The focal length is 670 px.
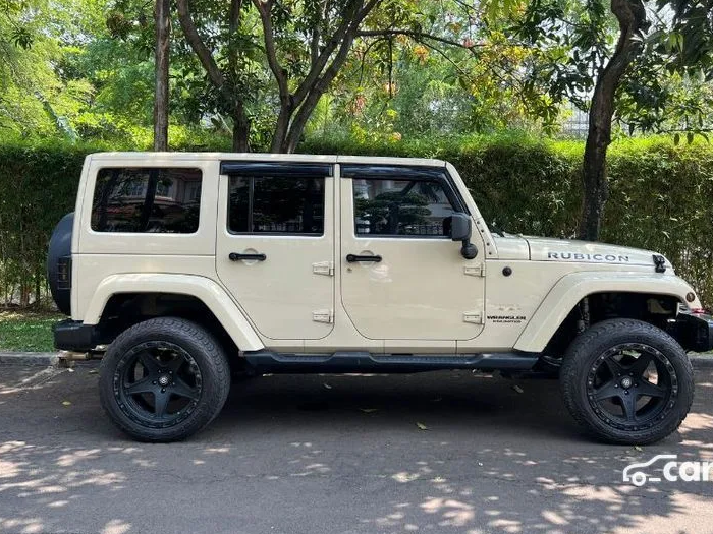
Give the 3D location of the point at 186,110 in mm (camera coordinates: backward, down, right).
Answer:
(-8712, -2015, -2173)

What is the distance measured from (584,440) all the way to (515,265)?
134 centimetres

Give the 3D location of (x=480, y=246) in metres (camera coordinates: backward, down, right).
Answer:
(-4.70, -0.14, 0.87)

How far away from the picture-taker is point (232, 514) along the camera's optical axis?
12.0 feet

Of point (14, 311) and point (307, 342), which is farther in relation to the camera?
point (14, 311)

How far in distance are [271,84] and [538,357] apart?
8.96m

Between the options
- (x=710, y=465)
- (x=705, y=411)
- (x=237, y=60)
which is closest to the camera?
(x=710, y=465)

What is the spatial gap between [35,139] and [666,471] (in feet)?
30.0

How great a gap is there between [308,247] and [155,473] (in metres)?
1.75

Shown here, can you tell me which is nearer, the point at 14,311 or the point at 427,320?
the point at 427,320

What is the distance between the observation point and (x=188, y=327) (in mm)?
4744

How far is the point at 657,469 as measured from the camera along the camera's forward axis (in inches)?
166

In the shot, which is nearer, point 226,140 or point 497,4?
point 497,4

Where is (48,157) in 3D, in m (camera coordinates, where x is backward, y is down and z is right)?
(-9.34, -1.50, -4.20)

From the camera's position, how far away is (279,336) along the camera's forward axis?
15.7 feet

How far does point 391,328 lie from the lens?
4.75 meters

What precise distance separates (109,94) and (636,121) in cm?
1610

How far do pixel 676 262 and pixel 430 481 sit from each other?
22.9ft

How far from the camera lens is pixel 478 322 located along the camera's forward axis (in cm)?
474

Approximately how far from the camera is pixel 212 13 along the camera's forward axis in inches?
368

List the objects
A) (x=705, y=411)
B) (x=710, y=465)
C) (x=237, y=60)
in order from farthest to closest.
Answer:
(x=237, y=60), (x=705, y=411), (x=710, y=465)

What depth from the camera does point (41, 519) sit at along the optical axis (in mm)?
3612

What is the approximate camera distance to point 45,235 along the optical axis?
9.57m
